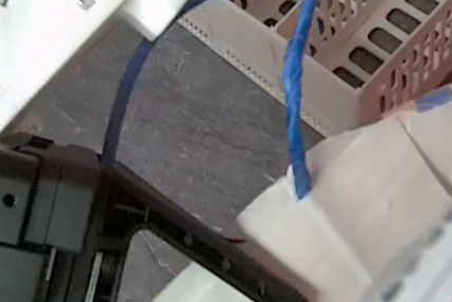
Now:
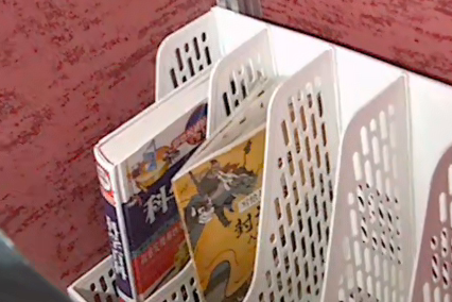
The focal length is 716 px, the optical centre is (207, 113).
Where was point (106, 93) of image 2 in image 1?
out of view
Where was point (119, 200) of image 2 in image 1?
out of view
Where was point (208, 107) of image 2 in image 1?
out of view
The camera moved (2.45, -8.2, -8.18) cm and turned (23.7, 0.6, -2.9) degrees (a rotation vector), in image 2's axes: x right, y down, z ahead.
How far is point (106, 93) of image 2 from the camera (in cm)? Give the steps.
Match in image 1: out of view, so can't triangulate
Depth by eye ≈ 70.4 cm
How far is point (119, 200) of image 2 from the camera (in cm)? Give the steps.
Match in image 1: out of view, so can't triangulate
Depth by eye ≈ 64.7 cm
